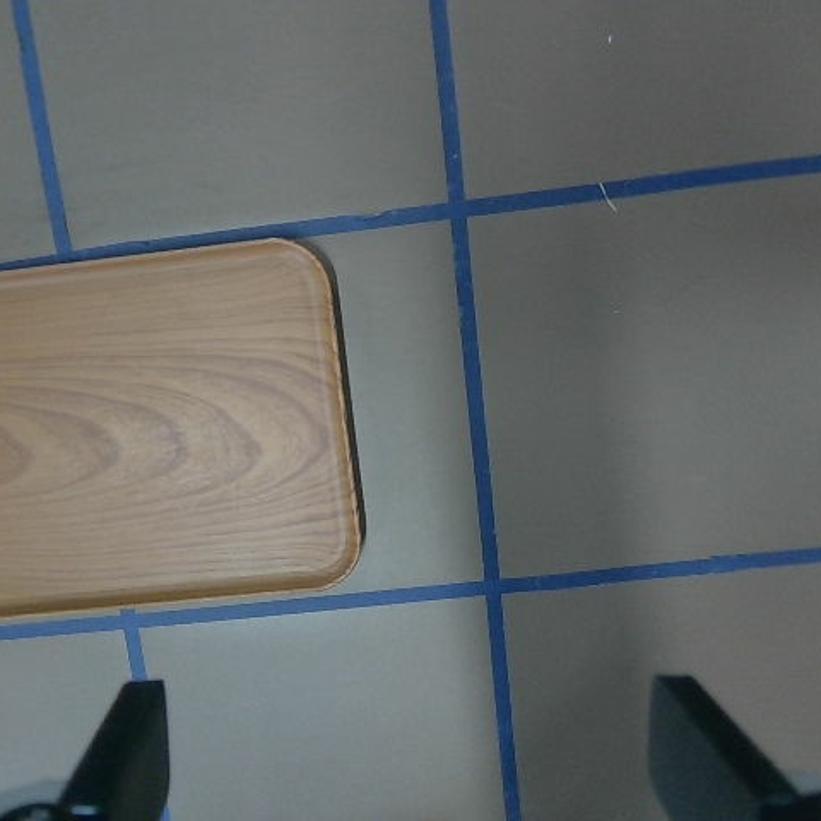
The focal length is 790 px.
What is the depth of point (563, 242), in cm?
47.6
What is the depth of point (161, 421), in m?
0.504
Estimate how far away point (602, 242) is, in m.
0.475
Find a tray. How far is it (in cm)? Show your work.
Location: (117, 430)
Opposite edges: (84, 263), (125, 606)
Span in pixels = √((125 − 84)² + (606 − 263)²) = 345 px
True span ≈ 22.5 cm
Distance = focal length × true span / span in pixels = 790 × 22.5 / 345 = 51.5 cm
